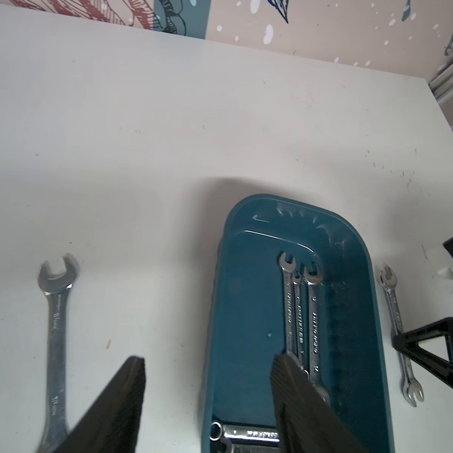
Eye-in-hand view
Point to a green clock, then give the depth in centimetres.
Not in view.

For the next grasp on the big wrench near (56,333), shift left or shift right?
Left.

